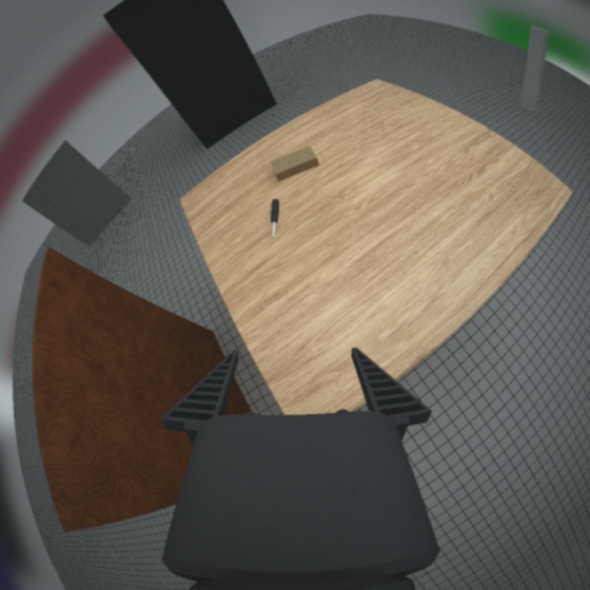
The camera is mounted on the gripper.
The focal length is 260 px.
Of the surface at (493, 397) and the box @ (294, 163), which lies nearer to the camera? box @ (294, 163)
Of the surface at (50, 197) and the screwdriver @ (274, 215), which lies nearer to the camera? screwdriver @ (274, 215)
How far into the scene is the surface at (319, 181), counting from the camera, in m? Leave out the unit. 0.482
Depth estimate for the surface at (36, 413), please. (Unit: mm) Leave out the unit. 255
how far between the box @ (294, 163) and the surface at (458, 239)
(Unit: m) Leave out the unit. 0.348
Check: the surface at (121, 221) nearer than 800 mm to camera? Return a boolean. False
